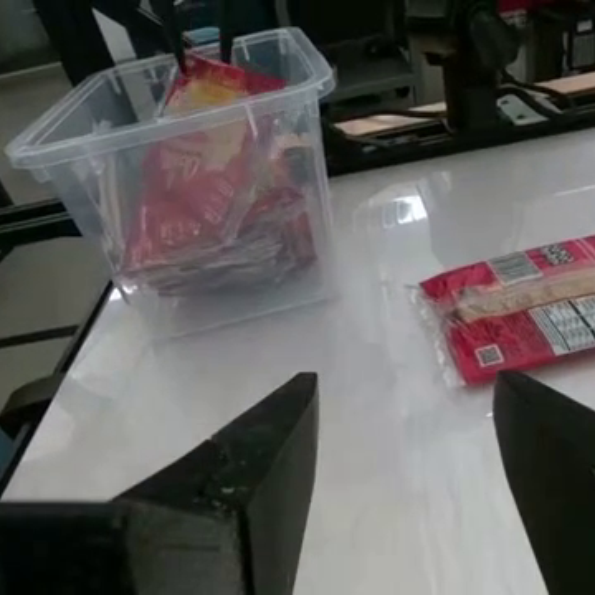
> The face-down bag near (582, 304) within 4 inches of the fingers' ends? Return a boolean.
False
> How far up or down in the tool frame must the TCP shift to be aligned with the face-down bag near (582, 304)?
Down: 2.2 inches
